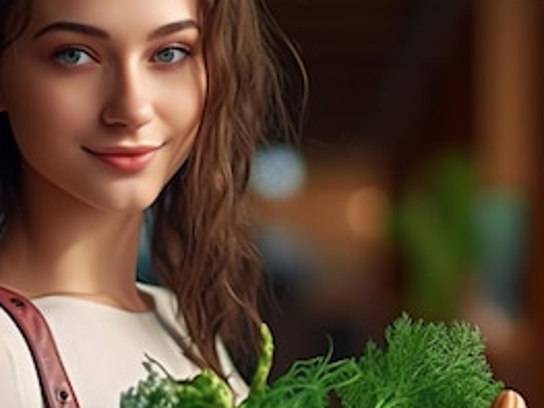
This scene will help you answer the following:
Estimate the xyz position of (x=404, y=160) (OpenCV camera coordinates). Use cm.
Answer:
(196, -64, 2314)

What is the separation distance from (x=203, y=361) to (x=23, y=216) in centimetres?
23

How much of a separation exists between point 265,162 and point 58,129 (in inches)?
18.1

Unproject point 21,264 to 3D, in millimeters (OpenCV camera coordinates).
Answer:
(-229, 55, 1414)

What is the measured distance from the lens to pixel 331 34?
57.9ft

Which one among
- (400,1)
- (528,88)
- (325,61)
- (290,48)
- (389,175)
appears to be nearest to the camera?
(290,48)

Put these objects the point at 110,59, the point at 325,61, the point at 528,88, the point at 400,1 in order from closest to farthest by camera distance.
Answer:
the point at 110,59
the point at 528,88
the point at 400,1
the point at 325,61

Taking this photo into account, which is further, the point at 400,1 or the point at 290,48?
the point at 400,1

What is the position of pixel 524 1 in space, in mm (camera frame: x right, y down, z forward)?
(1550, -1246, 9655)

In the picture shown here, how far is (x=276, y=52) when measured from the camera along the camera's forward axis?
62.4 inches

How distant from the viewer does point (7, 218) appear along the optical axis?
1.45 meters

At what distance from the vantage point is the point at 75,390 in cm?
130

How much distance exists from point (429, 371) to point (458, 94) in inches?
513

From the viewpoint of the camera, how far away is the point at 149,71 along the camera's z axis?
136cm

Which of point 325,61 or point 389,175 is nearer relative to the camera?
point 325,61

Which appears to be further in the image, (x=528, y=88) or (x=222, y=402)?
(x=528, y=88)

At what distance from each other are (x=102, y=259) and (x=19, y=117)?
6.3 inches

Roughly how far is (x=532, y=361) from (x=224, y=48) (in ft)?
22.8

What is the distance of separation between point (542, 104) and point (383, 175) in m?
25.3

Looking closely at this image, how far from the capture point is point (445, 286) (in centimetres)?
930

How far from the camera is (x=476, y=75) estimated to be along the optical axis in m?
11.5

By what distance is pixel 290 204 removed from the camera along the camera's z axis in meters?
38.9

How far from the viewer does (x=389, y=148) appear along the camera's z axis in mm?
30514
